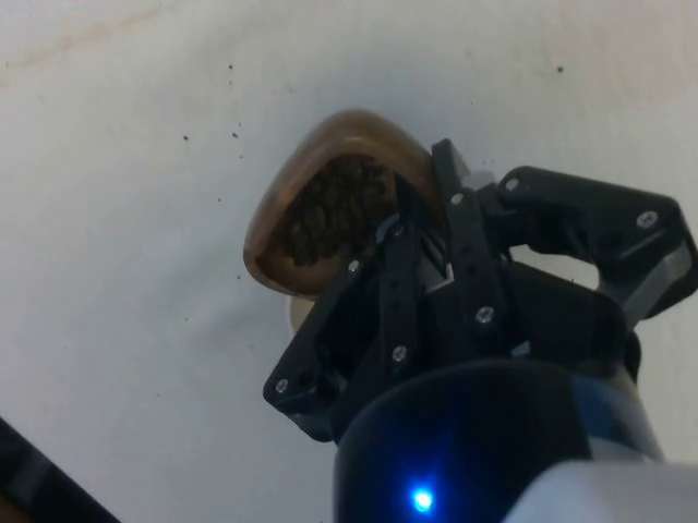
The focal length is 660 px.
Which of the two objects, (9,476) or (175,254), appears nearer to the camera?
(175,254)

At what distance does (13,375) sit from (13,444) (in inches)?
4.59

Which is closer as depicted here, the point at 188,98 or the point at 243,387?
the point at 188,98

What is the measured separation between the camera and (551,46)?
1.085ft

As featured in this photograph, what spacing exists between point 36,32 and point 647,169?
1.130 feet

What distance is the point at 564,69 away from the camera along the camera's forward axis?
337 millimetres

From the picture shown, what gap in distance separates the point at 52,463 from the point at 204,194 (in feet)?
1.316

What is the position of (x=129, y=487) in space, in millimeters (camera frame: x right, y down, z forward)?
(-224, 217, 676)

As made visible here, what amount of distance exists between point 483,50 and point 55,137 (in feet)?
0.864

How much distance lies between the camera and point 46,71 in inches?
15.17

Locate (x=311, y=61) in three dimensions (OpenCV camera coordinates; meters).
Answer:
(-0.021, -0.113, 0.355)

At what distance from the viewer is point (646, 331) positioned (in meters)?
0.439

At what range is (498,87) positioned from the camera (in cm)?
34.9

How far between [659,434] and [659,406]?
0.031 meters

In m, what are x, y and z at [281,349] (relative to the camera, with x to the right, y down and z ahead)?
(-0.053, 0.058, 0.507)

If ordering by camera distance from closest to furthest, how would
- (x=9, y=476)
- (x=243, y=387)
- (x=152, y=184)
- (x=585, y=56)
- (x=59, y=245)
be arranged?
(x=585, y=56) < (x=152, y=184) < (x=59, y=245) < (x=243, y=387) < (x=9, y=476)

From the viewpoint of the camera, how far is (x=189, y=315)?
0.499 meters

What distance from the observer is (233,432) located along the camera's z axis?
0.587 metres

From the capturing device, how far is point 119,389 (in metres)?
0.572

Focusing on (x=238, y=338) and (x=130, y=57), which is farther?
(x=238, y=338)

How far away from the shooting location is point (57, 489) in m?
0.705

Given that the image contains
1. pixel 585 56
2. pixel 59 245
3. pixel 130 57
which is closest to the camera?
pixel 585 56

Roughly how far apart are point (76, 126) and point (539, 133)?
0.273 m
